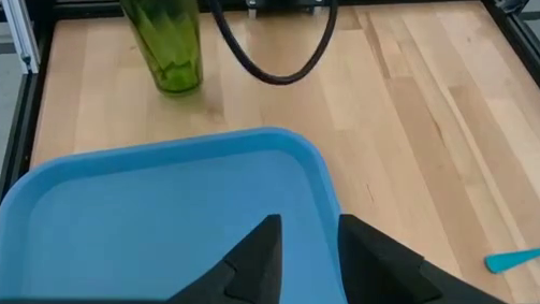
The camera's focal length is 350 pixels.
Prompt: Sorting detections by x ascending, would the cup at (171, 39) come after or before an object sitting exactly at the image centre?
Response: before

Prompt: If the camera image were accidentally flipped horizontally once, which side of the gripper would the cup at (171, 39) be on, left or right?
Response: right

